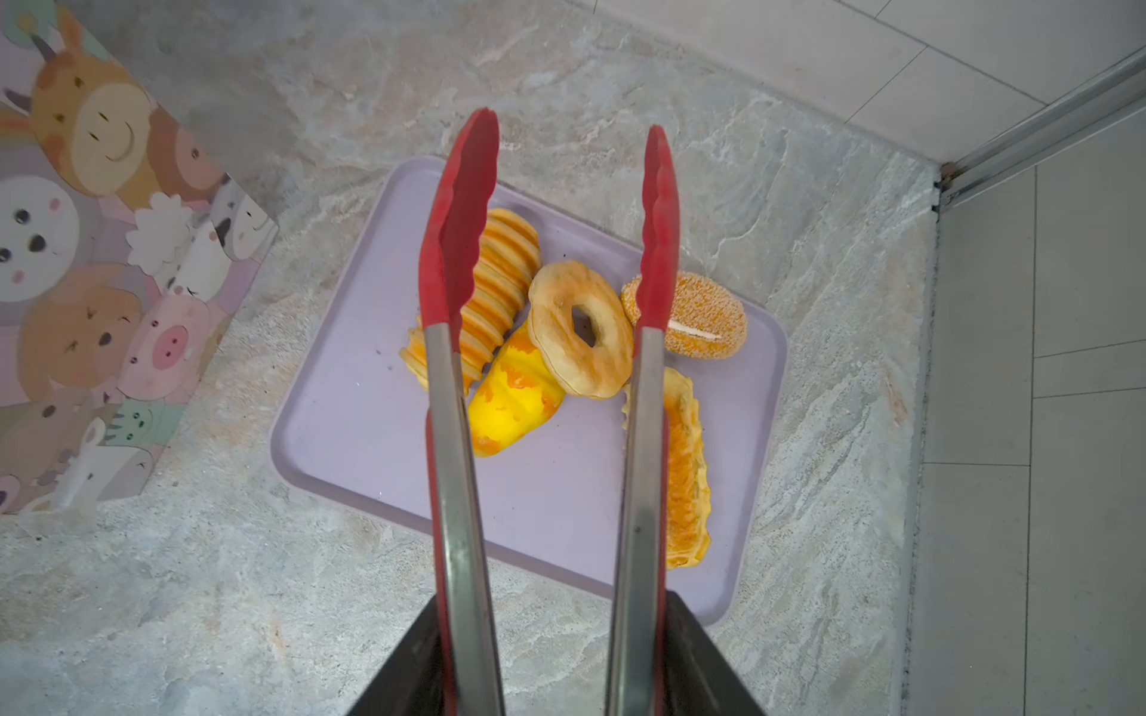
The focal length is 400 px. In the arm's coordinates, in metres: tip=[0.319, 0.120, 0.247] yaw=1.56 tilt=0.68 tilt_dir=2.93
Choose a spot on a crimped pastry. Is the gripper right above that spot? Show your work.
Crimped pastry: at (685, 478)
Going straight down, the gripper lands at: (501, 516)
Error right in the image ≈ 0.136 m
Error up in the image ≈ 0.026 m
Image right, in the arm's axes = (cos(yaw), sin(yaw)) = (cos(1.56), sin(1.56)) = (0.011, 1.000)
Image up, in the arm's axes = (-sin(yaw), cos(yaw)) = (-1.000, 0.011)
Move = error right * image right + error up * image up = 0.136 * (0.011, 1.000) + 0.026 * (-1.000, 0.011) = (-0.025, 0.136) m
Goal = tip + move = (0.319, 0.120) + (-0.025, 0.136) = (0.294, 0.256) m
Distance to move = sqrt((-0.025)^2 + 0.136^2) = 0.138 m
Lined up (within 0.02 m)? 0.138 >= 0.02, so no
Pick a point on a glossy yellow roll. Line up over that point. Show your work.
Glossy yellow roll: at (515, 403)
Going straight down, the gripper lands at: (501, 516)
Error right in the image ≈ 0.007 m
Error up in the image ≈ 0.078 m
Image right, in the arm's axes = (cos(yaw), sin(yaw)) = (cos(1.56), sin(1.56)) = (0.011, 1.000)
Image up, in the arm's axes = (-sin(yaw), cos(yaw)) = (-1.000, 0.011)
Move = error right * image right + error up * image up = 0.007 * (0.011, 1.000) + 0.078 * (-1.000, 0.011) = (-0.078, 0.008) m
Goal = tip + move = (0.319, 0.120) + (-0.078, 0.008) = (0.241, 0.128) m
Distance to move = sqrt((-0.078)^2 + 0.008^2) = 0.078 m
Lined up to begin with (within 0.02 m)? 0.078 >= 0.02, so no
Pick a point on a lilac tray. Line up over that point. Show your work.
Lilac tray: at (347, 434)
Going straight down, the gripper lands at: (501, 516)
Error right in the image ≈ -0.118 m
Error up in the image ≈ 0.060 m
Image right, in the arm's axes = (cos(yaw), sin(yaw)) = (cos(1.56), sin(1.56)) = (0.011, 1.000)
Image up, in the arm's axes = (-sin(yaw), cos(yaw)) = (-1.000, 0.011)
Move = error right * image right + error up * image up = -0.118 * (0.011, 1.000) + 0.060 * (-1.000, 0.011) = (-0.061, -0.117) m
Goal = tip + move = (0.319, 0.120) + (-0.061, -0.117) = (0.258, 0.003) m
Distance to move = sqrt((-0.061)^2 + (-0.117)^2) = 0.132 m
Lined up to begin with (within 0.02 m)? 0.132 >= 0.02, so no
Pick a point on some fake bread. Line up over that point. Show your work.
Fake bread: at (496, 311)
Going straight down, the gripper lands at: (501, 516)
Error right in the image ≈ -0.009 m
Error up in the image ≈ 0.143 m
Image right, in the arm's axes = (cos(yaw), sin(yaw)) = (cos(1.56), sin(1.56)) = (0.011, 1.000)
Image up, in the arm's axes = (-sin(yaw), cos(yaw)) = (-1.000, 0.011)
Move = error right * image right + error up * image up = -0.009 * (0.011, 1.000) + 0.143 * (-1.000, 0.011) = (-0.143, -0.007) m
Goal = tip + move = (0.319, 0.120) + (-0.143, -0.007) = (0.176, 0.113) m
Distance to move = sqrt((-0.143)^2 + (-0.007)^2) = 0.143 m
Lined up to begin with (within 0.02 m)? 0.143 >= 0.02, so no
